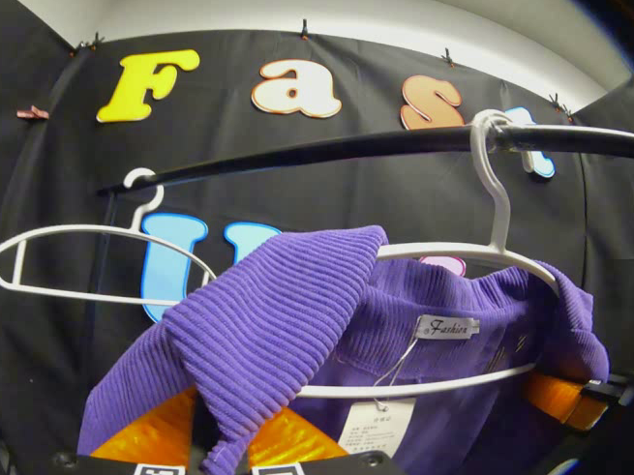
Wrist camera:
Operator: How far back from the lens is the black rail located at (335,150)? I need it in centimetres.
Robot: about 20.6 cm
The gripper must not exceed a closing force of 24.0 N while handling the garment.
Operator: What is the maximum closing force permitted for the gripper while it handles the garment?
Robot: The maximum permitted closing force is 24.0 N.
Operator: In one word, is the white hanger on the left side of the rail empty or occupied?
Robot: Empty
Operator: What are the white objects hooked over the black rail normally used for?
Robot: Hanging clothes
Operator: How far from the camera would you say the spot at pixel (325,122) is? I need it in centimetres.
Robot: about 73.7 cm
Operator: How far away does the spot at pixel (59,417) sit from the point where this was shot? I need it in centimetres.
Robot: about 49.7 cm
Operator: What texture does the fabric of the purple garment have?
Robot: Ribbed, like corduroy
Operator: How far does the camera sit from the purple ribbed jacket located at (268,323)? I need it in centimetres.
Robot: about 11.1 cm
